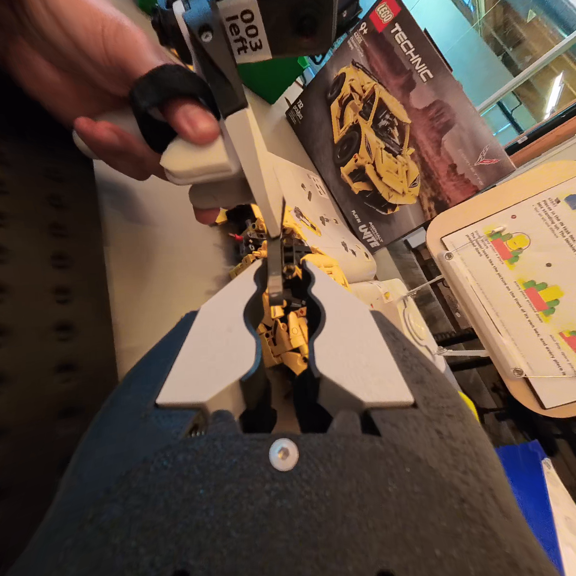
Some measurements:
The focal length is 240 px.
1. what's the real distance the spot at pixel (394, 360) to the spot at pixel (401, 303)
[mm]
Roughly 510 millimetres.
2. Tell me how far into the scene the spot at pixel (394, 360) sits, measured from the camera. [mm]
Looks like 74 millimetres.
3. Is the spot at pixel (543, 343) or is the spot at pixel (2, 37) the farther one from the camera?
the spot at pixel (543, 343)
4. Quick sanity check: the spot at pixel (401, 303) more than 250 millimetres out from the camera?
Yes.
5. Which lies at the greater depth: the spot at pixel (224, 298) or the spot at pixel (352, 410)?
I think the spot at pixel (224, 298).
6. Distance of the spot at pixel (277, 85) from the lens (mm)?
Roughly 496 millimetres from the viewpoint.
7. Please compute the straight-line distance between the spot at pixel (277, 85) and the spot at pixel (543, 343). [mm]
Just about 648 millimetres.
